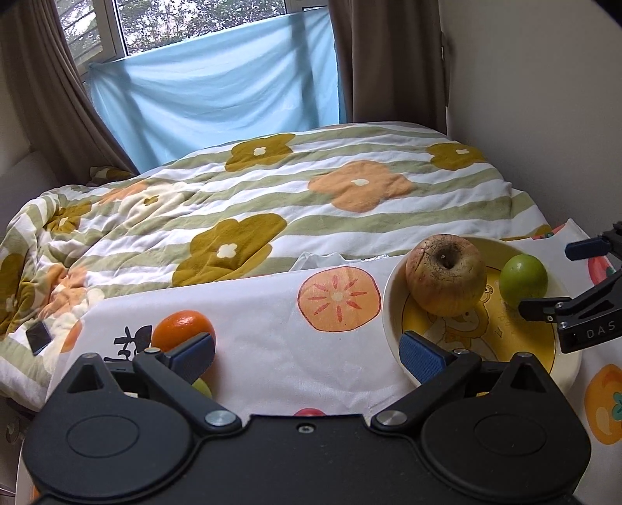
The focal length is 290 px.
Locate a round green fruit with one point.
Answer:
[522,280]

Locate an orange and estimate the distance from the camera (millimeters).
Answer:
(182,330), 232 millimeters

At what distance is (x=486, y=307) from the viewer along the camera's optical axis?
24.7 cm

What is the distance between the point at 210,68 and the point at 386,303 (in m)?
1.48

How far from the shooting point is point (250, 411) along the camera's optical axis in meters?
0.22

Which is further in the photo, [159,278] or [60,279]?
[60,279]

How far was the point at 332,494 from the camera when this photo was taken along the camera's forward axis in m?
0.04

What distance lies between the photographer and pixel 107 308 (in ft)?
1.08

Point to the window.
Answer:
[194,21]

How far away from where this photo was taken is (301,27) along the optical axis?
1061mm

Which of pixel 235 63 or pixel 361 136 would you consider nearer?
pixel 361 136

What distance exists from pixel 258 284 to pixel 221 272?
34.4cm

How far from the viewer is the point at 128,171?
1.37 m

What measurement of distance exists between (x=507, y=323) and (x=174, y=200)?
982mm

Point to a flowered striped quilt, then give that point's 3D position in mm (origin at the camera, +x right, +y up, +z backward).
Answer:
(311, 194), at (14, 208, -786)

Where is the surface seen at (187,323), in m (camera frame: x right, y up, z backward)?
(-0.104, -0.047, -0.238)

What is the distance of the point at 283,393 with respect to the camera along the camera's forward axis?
22.8 cm

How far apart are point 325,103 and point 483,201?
41.75 inches

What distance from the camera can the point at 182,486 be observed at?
3.9 centimetres

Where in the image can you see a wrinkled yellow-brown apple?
(446, 274)

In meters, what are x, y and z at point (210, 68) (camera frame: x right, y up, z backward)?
(-0.483, 1.011, -1.143)

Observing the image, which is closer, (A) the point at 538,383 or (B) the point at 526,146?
(A) the point at 538,383
